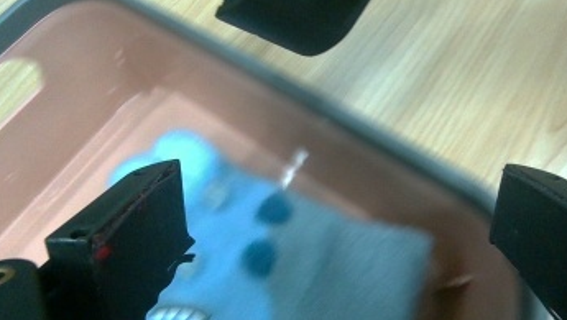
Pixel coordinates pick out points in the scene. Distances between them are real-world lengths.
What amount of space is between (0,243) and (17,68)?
0.376ft

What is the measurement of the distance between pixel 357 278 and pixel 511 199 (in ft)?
0.21

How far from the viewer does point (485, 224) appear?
10.9cm

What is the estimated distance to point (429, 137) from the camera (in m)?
0.21

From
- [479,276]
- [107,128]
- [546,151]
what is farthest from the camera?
[107,128]

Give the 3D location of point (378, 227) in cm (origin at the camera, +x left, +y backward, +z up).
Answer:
(-3.6, -13.1, -2.5)

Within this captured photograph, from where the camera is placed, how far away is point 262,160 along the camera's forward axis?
0.23 metres

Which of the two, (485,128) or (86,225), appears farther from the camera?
(485,128)

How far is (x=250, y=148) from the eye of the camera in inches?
9.05

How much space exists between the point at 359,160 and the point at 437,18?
16.3 cm

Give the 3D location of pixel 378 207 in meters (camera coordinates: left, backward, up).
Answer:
(-0.046, -0.168, -0.023)

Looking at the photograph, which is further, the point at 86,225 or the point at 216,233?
the point at 216,233

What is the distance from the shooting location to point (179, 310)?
136 millimetres

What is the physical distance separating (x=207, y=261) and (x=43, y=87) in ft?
0.52

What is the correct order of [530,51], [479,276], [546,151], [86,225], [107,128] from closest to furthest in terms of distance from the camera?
[86,225] → [479,276] → [546,151] → [530,51] → [107,128]

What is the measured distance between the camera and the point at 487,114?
0.686 ft

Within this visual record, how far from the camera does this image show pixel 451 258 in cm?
14.4

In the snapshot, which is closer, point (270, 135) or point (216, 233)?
point (216, 233)

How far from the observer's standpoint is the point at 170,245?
0.09 m

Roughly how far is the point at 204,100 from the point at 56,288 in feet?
0.62

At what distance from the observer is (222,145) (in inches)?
9.30

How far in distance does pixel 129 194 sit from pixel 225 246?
0.07 meters

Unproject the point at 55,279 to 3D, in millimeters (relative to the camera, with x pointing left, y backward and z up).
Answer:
(39, -63, -21)
